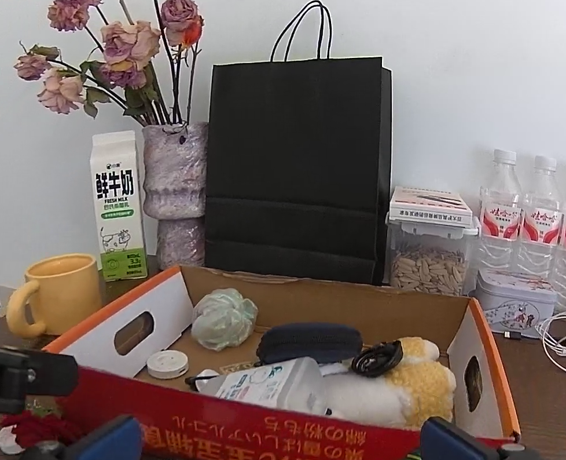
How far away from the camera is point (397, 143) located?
625 millimetres

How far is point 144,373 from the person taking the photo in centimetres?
37.7

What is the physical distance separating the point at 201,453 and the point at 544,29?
68.7 centimetres

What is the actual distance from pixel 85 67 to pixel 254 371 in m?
0.581

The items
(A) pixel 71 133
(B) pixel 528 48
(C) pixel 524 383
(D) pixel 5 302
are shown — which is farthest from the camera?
(D) pixel 5 302

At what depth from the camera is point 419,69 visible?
59.3cm

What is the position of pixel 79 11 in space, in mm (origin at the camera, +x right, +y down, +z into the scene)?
(-316, -367, 574)

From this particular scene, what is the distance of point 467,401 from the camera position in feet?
0.977

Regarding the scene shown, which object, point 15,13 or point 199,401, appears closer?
point 199,401

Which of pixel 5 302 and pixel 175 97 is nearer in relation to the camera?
pixel 175 97

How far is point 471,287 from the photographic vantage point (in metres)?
0.545

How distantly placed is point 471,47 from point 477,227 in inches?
10.87

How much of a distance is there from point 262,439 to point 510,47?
0.612 m

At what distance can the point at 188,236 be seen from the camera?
67.0 cm

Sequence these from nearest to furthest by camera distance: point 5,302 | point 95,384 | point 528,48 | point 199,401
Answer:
point 199,401, point 95,384, point 528,48, point 5,302

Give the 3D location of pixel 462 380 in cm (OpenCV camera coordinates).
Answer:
(15.9, 12.6, 33.9)

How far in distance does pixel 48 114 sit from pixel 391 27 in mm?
745

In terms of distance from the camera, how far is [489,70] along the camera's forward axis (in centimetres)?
55.4

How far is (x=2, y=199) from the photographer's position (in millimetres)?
995

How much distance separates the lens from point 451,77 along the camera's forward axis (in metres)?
0.578

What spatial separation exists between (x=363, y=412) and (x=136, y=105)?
56.5 cm

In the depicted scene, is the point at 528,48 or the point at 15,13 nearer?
the point at 528,48

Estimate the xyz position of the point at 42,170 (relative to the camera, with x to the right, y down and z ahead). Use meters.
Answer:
(-0.565, -0.166, 0.910)
